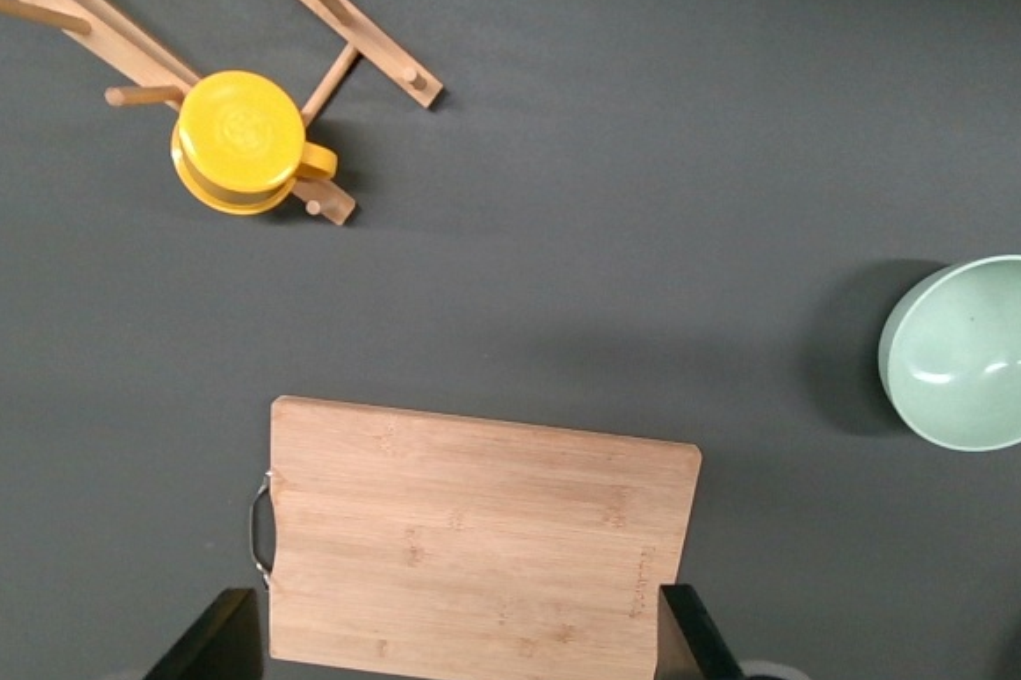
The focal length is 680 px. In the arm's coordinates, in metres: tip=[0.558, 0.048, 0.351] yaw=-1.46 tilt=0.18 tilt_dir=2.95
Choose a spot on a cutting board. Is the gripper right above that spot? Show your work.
Cutting board: pixel (482, 550)
Spot straight below the gripper: (515, 334)
Offset right in the picture ~ -0.029 m
Offset up in the picture ~ -0.175 m
Picture right, in the arm's axes = (cos(yaw), sin(yaw)) = (cos(-1.46), sin(-1.46)) = (0.111, -0.994)
Picture up, in the arm's axes = (-sin(yaw), cos(yaw)) = (0.994, 0.111)
Move = offset right * picture right + offset up * picture up = -0.029 * (0.111, -0.994) + (-0.175) * (0.994, 0.111) = (-0.177, 0.009) m
Goal = tip + move = (0.558, 0.048) + (-0.177, 0.009) = (0.381, 0.057) m
Distance to move = sqrt((-0.177)**2 + 0.009**2) = 0.177 m
Lined up (within 0.02 m)? 0.177 >= 0.02, so no
